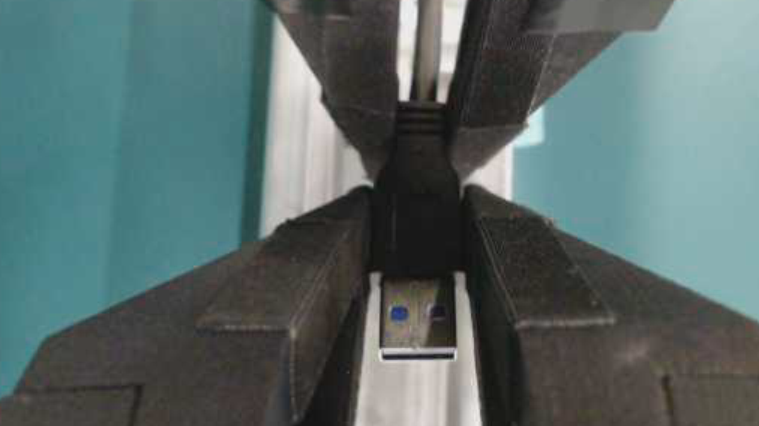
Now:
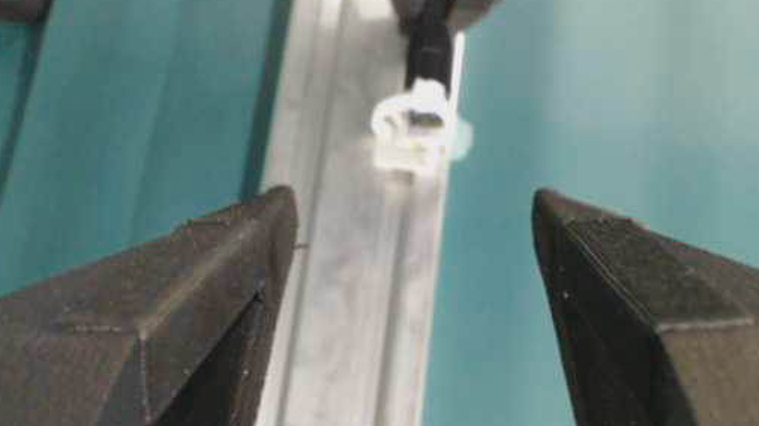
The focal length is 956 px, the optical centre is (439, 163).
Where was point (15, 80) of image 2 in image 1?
out of view
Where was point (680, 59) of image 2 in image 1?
out of view
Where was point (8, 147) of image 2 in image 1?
out of view
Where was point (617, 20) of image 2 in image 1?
[737, 267]
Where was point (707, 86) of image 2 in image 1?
out of view
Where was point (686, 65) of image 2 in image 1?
out of view
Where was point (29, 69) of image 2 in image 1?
out of view
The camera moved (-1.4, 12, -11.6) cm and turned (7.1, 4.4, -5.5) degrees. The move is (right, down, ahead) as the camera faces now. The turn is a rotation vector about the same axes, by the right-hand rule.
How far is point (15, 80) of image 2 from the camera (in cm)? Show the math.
Same point in image 1: out of view, so can't triangulate
Estimated depth ≈ 33.8 cm
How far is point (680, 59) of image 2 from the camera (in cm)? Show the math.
Same point in image 1: out of view, so can't triangulate
Estimated depth ≈ 36.6 cm
